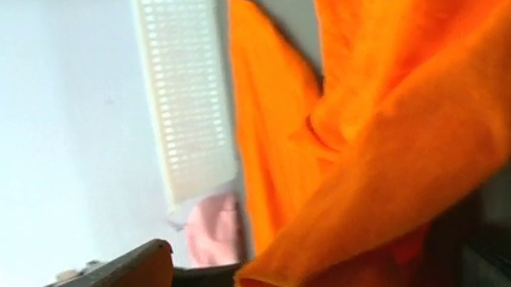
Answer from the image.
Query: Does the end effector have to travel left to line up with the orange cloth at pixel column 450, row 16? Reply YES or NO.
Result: NO.
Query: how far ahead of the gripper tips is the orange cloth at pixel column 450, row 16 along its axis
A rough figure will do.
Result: Approximately 3 cm.
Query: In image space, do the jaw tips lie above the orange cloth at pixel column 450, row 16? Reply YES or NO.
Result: NO.
